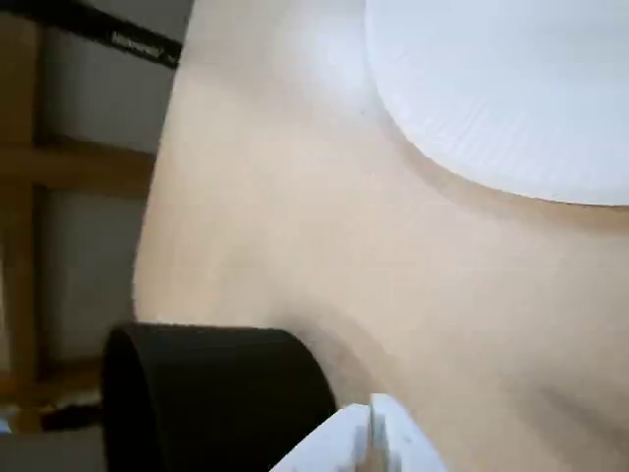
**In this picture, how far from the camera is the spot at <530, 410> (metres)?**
0.106 metres

